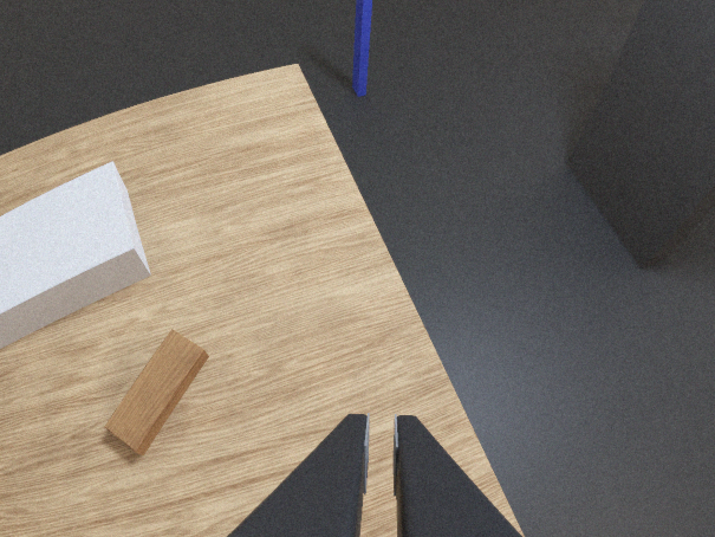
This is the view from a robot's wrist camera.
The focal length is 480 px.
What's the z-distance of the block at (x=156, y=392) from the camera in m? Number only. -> 0.373
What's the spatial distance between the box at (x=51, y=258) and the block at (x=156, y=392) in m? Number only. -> 0.174
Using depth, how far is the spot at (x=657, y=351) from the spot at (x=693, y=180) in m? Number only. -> 0.530
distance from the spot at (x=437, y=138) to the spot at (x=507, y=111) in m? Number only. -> 0.360
